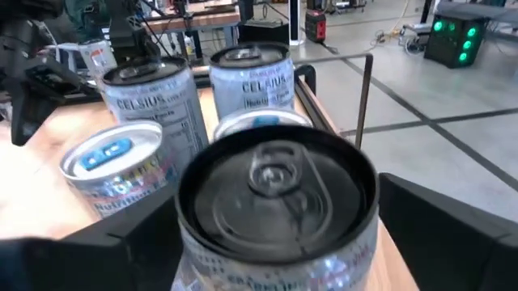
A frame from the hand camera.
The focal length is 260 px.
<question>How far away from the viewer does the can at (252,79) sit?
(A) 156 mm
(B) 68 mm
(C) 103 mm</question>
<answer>(A)</answer>
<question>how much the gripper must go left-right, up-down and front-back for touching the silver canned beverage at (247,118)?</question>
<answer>Left by 17 mm, then up by 18 mm, then forward by 47 mm</answer>
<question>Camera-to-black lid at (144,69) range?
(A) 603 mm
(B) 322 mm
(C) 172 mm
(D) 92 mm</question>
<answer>(C)</answer>
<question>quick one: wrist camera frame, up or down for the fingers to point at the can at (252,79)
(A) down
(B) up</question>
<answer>(B)</answer>
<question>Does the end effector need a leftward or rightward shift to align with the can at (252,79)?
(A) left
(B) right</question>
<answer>(A)</answer>
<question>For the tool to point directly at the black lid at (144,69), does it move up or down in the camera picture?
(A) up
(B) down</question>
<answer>(A)</answer>
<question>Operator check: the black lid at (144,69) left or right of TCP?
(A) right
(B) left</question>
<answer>(B)</answer>
